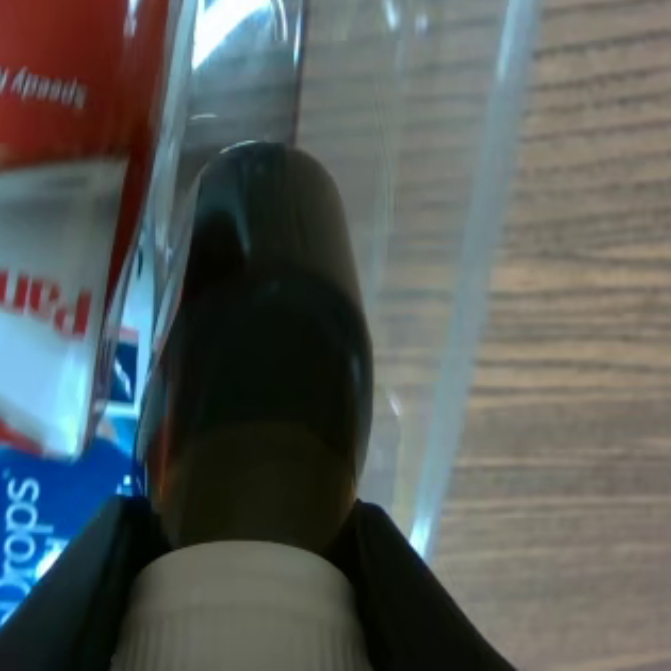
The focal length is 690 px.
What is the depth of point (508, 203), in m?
0.20
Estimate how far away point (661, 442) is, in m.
0.23
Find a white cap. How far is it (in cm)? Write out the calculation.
Pixel: (239, 603)
Opposite edges: (131, 606), (354, 606)
Size in the image = 354 - 131 = 223 px
Physical size ≈ 2.3 cm
Distance from the camera = focal length · physical size / size in the image = 690 · 2.3 / 223 = 7.1 cm
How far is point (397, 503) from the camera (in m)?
0.23
